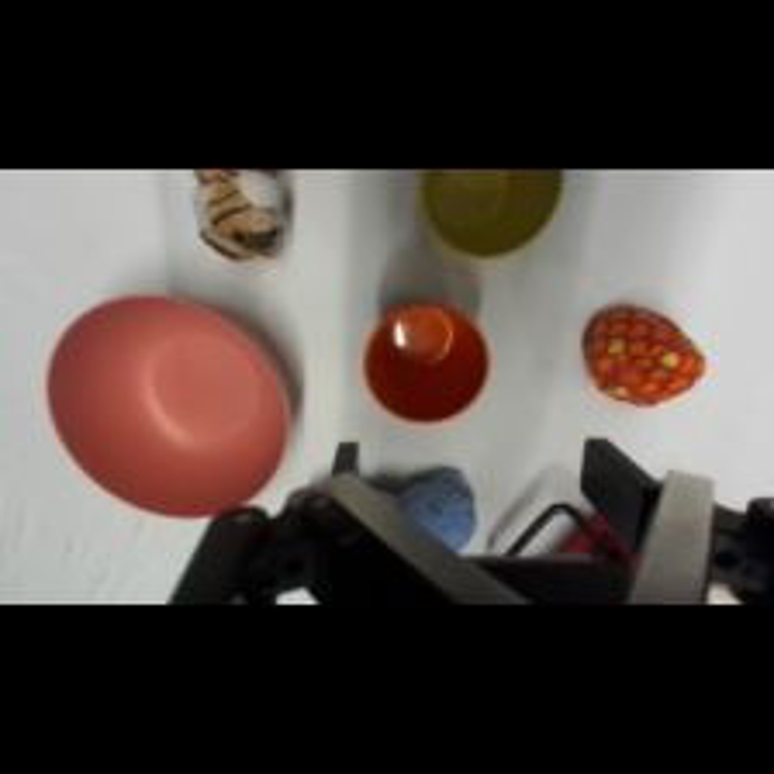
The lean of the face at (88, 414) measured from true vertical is 27 degrees.
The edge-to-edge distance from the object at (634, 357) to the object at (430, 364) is 8.5 cm.
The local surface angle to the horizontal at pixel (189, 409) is 3 degrees.
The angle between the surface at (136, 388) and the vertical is 47 degrees.
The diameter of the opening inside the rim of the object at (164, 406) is 15.8 cm.
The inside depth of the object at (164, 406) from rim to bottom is 5.6 cm.
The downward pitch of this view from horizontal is 71 degrees.
